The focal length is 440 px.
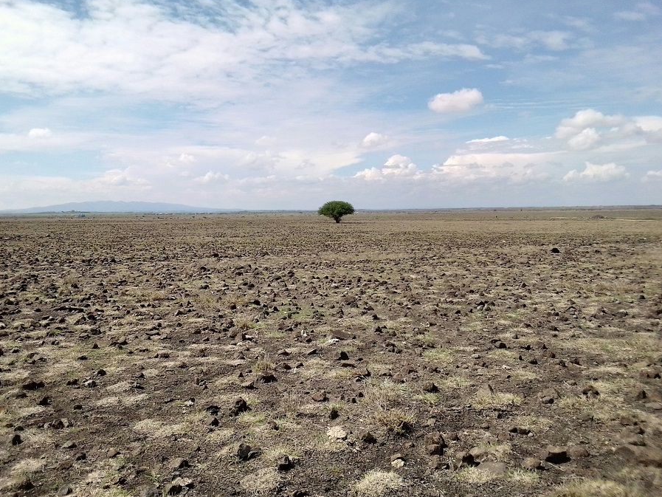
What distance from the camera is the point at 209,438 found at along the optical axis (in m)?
5.68

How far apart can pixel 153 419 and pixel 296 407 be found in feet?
6.72

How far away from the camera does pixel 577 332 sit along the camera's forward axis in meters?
10.7

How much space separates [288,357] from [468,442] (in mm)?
4296

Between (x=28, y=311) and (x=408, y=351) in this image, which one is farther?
(x=28, y=311)

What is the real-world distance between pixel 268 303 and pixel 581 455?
33.7 ft

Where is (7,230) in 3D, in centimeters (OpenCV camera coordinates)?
(-4983, -271, 6670)

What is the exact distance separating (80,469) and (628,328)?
11725mm

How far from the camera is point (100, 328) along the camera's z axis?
11089 millimetres

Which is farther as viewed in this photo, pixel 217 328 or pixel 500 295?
pixel 500 295

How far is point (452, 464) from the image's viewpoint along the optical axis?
5.10 meters

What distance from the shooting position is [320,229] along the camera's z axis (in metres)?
72.9

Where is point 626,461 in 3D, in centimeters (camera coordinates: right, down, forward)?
(332, 239, 509)

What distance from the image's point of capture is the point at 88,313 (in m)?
12.5

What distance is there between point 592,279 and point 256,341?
49.6 feet

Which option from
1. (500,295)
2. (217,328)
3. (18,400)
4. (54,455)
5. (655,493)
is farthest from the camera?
(500,295)

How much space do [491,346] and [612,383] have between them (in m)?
2.46

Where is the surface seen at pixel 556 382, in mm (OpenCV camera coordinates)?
(3782, 2259, 7552)

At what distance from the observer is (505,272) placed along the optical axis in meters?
21.0

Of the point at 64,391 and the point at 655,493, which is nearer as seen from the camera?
the point at 655,493

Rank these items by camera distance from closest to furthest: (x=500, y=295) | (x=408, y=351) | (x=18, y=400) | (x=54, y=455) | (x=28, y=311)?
1. (x=54, y=455)
2. (x=18, y=400)
3. (x=408, y=351)
4. (x=28, y=311)
5. (x=500, y=295)

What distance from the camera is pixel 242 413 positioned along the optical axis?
642 centimetres

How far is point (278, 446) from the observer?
551cm
